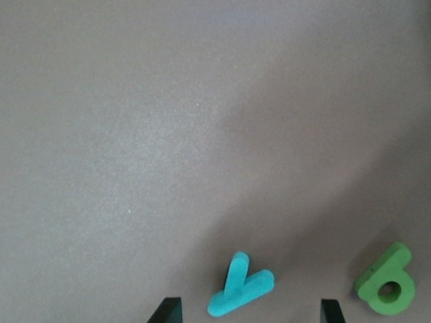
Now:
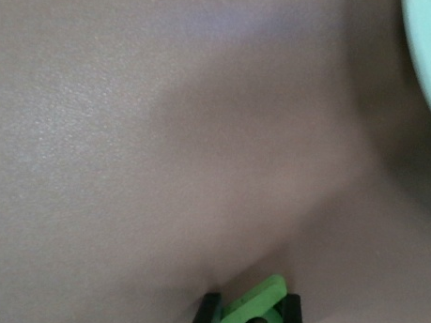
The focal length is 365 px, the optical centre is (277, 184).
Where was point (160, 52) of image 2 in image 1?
[285, 66]
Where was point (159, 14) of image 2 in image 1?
[281, 37]
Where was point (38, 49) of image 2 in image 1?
[193, 85]
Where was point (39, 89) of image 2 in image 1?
[197, 116]
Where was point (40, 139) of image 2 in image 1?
[201, 156]
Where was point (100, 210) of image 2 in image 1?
[254, 206]
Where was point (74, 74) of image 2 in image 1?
[221, 99]
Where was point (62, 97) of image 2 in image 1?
[214, 118]
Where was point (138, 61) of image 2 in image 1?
[269, 77]
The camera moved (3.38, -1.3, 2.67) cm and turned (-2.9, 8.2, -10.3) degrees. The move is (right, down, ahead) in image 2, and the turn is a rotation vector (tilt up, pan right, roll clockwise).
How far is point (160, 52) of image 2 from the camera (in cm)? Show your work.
Same point in image 1: (285, 66)
Lens distortion: small
Without the rotation = (285, 66) rotated by (2.9, -8.2, 10.3) degrees = (256, 44)
Shift in x = 256 − 160 = 96 px
Pixels from centre = 256 − 277 = -21 px
Depth = (focal length × move right − pixels from centre × move ahead) ÷ shift = (365 × 3.38 − (-21) × 2.67) ÷ 96 = (1233.7 − (-56.07)) ÷ 96 = 1289.77 ÷ 96 = 13.4 cm
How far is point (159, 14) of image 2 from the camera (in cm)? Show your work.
Same point in image 1: (281, 37)
Lens distortion: small
Without the rotation = (281, 37) rotated by (2.9, -8.2, 10.3) degrees = (257, 13)
Shift in x = 257 − 159 = 98 px
Pixels from centre = 257 − 277 = -20 px
Depth = (focal length × move right − pixels from centre × move ahead) ÷ shift = (365 × 3.38 − (-20) × 2.67) ÷ 98 = (1233.7 − (-53.4)) ÷ 98 = 1287.1 ÷ 98 = 13.1 cm
